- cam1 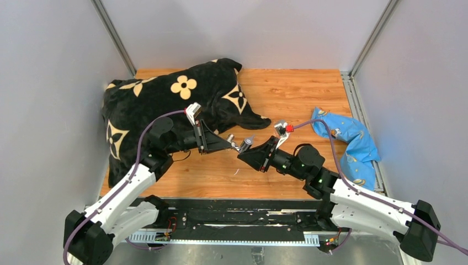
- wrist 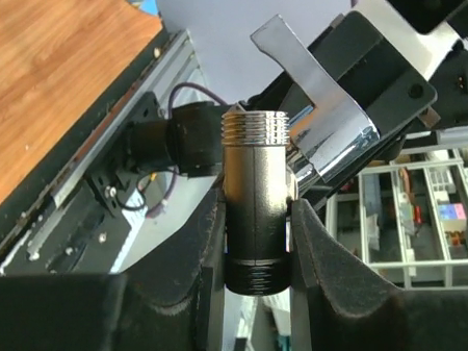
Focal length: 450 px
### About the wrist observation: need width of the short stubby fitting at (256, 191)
1.7 cm.

